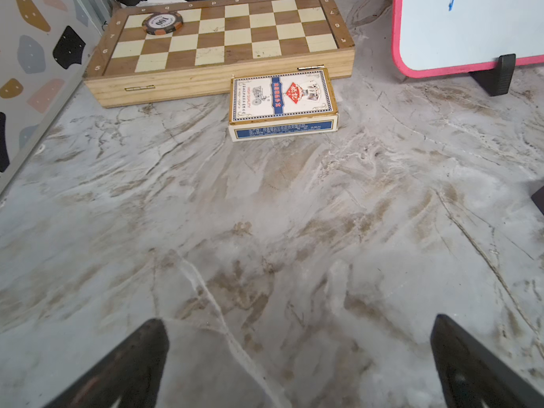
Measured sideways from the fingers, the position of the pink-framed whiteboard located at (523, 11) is 18.1 cm right.
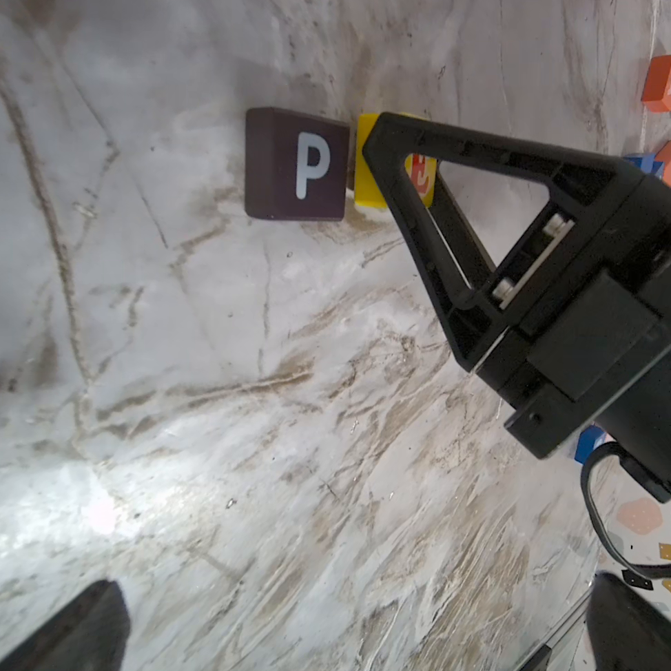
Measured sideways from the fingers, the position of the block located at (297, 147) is 1.8 cm left.
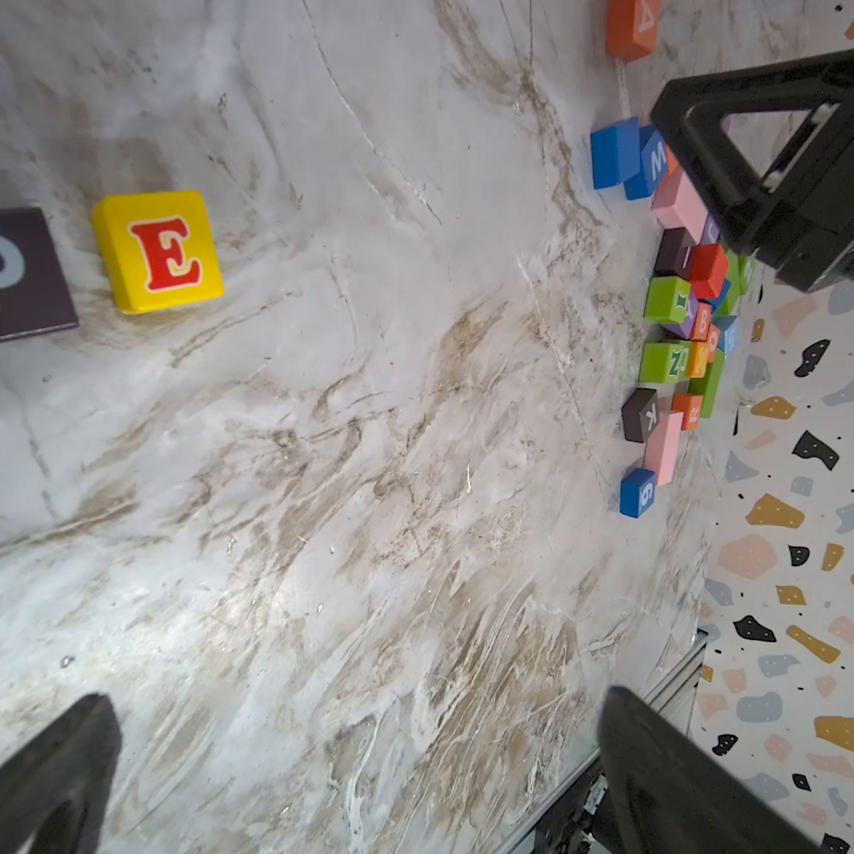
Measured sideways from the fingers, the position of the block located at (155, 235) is 5.8 cm left.
